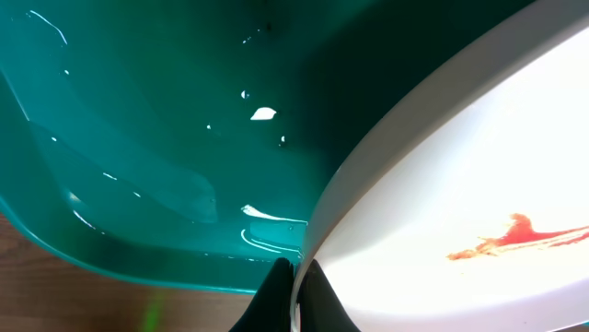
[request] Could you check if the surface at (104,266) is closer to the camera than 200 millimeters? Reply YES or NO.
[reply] YES
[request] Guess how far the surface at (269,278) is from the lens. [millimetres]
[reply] The depth is 77 millimeters.
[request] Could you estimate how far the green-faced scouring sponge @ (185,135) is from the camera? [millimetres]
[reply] I'd need a view that shows the green-faced scouring sponge, and this one doesn't.
